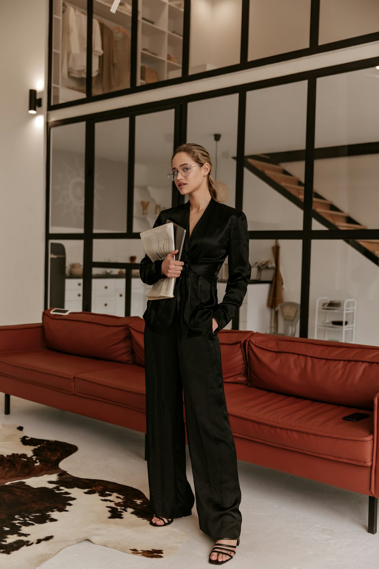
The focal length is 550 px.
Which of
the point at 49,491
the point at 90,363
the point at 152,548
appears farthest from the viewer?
the point at 90,363

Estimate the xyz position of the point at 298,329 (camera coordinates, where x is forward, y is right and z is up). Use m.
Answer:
(4.12, 0.81, -0.33)

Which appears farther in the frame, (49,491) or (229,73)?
(229,73)

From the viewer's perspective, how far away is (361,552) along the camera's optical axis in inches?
86.8

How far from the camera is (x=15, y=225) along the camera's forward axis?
20.2 ft

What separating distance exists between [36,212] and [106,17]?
82.9 inches

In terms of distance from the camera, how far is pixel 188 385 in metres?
2.20

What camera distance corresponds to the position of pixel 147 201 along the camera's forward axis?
505cm

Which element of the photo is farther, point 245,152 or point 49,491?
point 245,152

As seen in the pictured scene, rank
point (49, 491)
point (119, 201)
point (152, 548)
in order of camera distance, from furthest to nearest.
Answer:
point (119, 201) → point (49, 491) → point (152, 548)

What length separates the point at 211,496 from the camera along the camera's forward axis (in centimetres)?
220

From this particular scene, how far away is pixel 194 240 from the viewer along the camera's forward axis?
222 cm

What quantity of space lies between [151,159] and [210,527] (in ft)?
11.6

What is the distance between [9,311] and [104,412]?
320 centimetres

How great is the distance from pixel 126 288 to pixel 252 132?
6.13 feet

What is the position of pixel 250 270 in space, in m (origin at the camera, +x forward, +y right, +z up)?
(2.27, 0.25, 0.06)

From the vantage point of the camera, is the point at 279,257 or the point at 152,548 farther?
the point at 279,257

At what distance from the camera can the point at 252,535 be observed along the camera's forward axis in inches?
92.5

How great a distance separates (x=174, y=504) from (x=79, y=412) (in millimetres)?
1385

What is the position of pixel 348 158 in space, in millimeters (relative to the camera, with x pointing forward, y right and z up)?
(3844, 1111, 880)

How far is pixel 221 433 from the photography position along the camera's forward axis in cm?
220

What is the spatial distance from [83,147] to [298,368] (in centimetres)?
358

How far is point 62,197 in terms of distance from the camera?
5.75m
